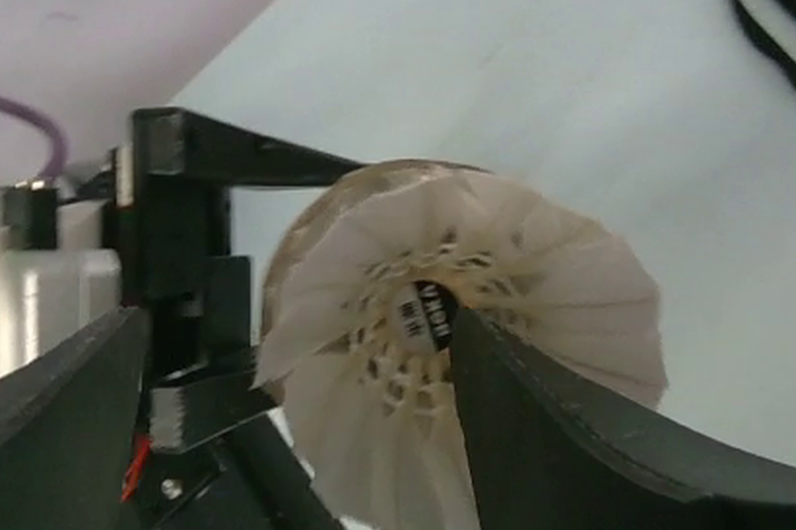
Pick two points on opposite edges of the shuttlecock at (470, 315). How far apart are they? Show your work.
True span ≈ 7.6 cm
Opposite edges: (307, 463), (583, 215)
Span in the image = √((583 − 307)² + (463 − 215)²) = 371 px
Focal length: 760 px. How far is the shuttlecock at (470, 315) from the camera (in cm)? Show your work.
Depth = focal length × true span / span in the image = 760 × 7.6 / 371 = 15.6 cm
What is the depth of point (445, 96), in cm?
61.0
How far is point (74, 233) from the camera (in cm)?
22.5
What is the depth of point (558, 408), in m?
0.092
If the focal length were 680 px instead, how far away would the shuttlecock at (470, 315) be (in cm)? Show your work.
Depth = focal length × true span / span in the image = 680 × 7.6 / 371 = 13.9 cm
